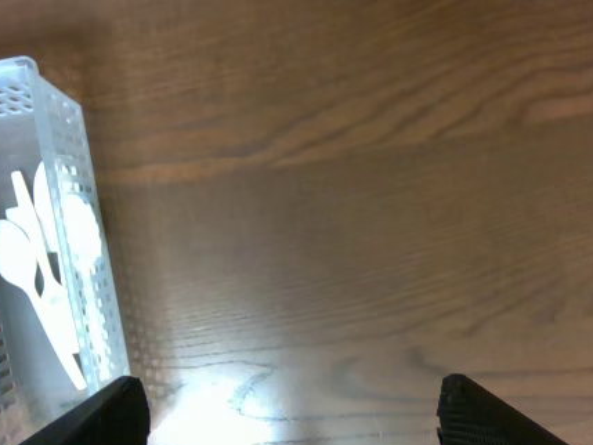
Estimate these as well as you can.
The spoon at [10, 243] lies roughly 0.387 m from the fingertips.
